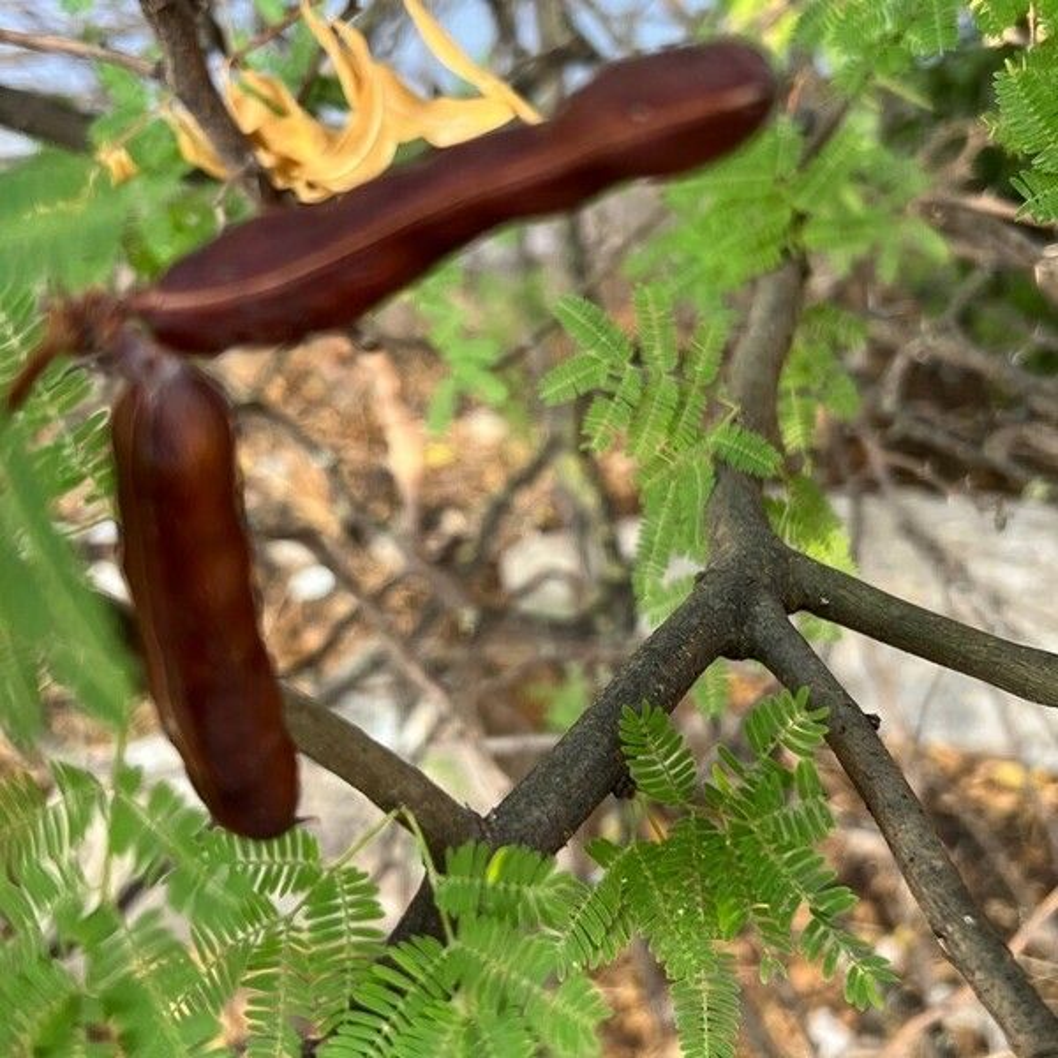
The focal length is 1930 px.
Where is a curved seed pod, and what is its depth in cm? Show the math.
Location: (459, 200)
Opposite edges: (152, 327), (766, 73)
Span in the image = sqrt((766 - 152)**2 + (327 - 73)**2) = 664 px
Actual span ~ 7.4 cm
Depth = focal length * actual span / span in the image = 1930 * 7.4 / 664 = 21.5 cm
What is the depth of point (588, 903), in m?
0.277
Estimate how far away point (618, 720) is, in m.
0.283
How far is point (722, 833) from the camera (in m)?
0.286
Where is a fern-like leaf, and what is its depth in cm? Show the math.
Location: (341, 940)
Opposite edges: (328, 1032), (350, 868)
Span in the image = sqrt((350 - 328)**2 + (1032 - 868)**2) = 165 px
Actual span ~ 2.4 cm
Depth = focal length * actual span / span in the image = 1930 * 2.4 / 165 = 28.1 cm
